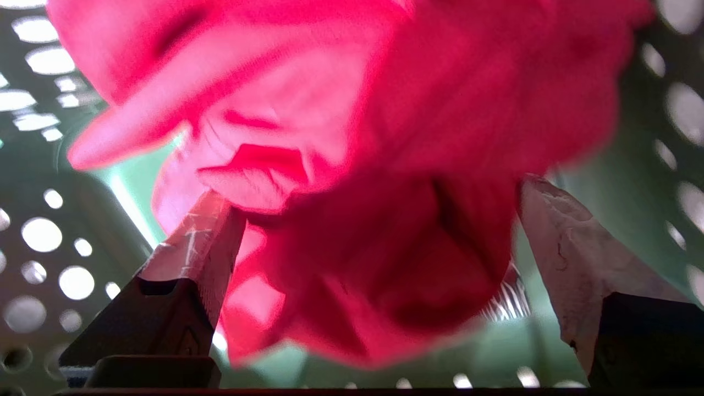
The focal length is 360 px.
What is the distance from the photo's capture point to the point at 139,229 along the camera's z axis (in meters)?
0.259

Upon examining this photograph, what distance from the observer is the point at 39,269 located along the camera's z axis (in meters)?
0.222

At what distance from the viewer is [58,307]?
227 mm

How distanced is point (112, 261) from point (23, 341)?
0.206 feet

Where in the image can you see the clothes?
(352, 137)

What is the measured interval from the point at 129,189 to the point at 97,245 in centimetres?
4.4

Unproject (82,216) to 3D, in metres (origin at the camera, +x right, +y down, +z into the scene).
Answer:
(-0.182, 0.013, 0.240)

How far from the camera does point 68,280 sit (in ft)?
0.765

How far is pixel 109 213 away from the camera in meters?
0.248

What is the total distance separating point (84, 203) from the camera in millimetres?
240

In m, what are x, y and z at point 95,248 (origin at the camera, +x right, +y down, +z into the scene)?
(-0.177, 0.036, 0.245)

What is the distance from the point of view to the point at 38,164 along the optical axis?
219 mm

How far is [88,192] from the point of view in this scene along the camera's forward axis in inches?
9.47
